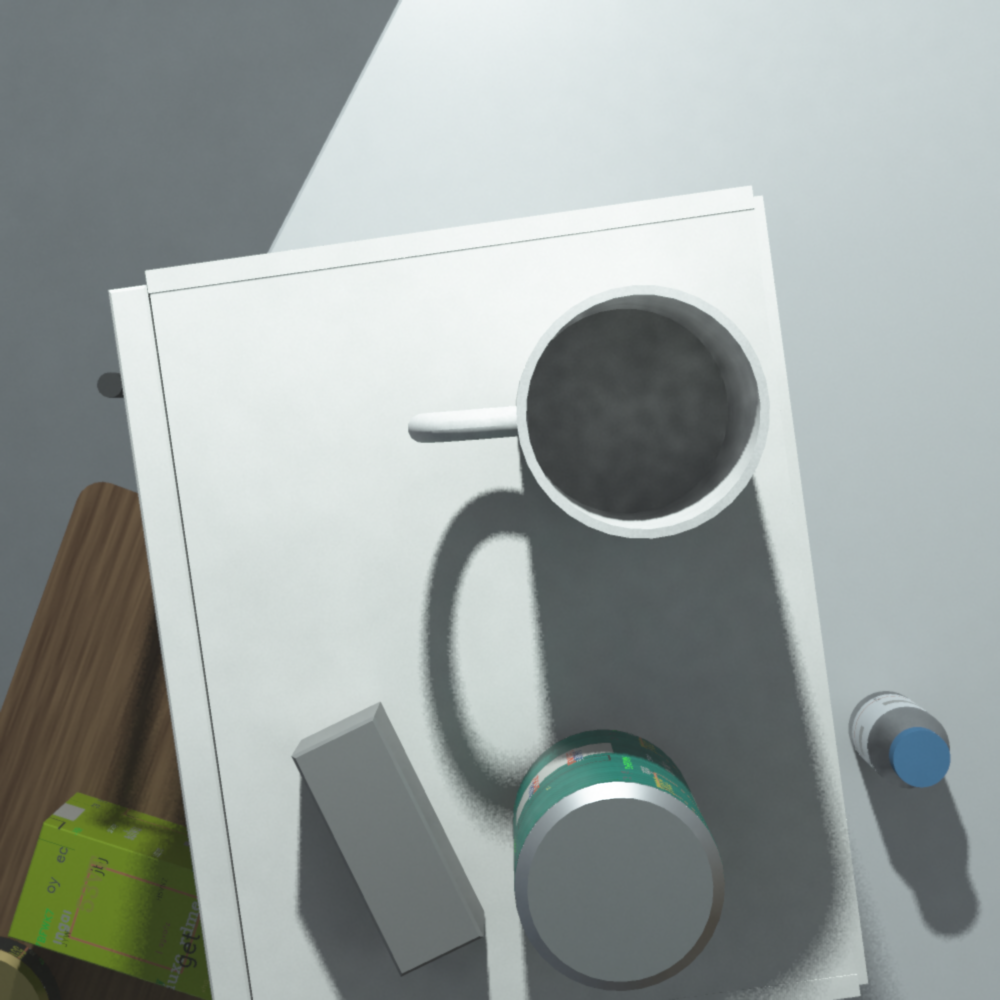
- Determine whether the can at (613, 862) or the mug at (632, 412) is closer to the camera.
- the can
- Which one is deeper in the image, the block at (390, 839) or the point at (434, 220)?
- the point at (434, 220)
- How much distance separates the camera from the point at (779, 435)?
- 31.7 inches
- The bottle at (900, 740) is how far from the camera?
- 45.7 inches
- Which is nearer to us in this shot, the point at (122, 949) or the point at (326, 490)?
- the point at (326, 490)
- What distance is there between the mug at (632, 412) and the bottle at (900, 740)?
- 16.7 inches
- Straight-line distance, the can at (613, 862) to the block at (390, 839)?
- 4.4 inches
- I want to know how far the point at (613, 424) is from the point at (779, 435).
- 2.4 inches
